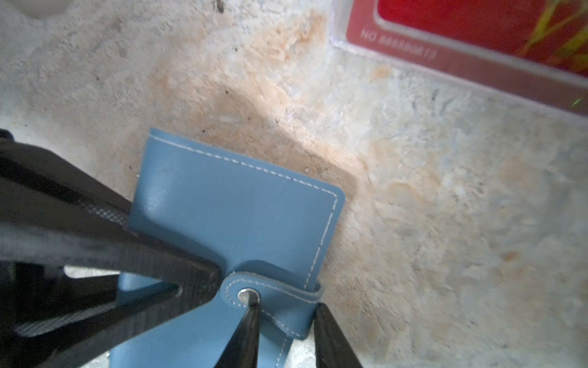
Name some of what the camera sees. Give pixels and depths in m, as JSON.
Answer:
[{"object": "snap", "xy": [245, 296], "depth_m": 0.086}]

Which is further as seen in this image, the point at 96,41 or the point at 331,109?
the point at 96,41

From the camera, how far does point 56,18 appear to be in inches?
4.67

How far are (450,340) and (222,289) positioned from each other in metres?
0.101

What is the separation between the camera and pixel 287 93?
0.093 m

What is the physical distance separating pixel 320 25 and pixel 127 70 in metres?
0.103

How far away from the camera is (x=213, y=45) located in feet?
0.324

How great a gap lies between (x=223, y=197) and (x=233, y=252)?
21 mm

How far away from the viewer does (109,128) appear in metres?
0.119

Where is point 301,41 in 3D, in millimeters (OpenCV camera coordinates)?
(8, -64, 89)

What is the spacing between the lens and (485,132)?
78 millimetres

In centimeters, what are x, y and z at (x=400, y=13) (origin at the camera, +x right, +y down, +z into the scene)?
(3.8, -5.7, 6.8)

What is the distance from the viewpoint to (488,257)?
0.270 feet

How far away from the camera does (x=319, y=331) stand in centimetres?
7.6

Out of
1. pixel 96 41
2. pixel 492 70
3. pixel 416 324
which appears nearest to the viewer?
pixel 492 70

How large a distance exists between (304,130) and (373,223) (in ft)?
0.163

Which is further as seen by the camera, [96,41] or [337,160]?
[96,41]

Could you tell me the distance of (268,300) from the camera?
87 millimetres
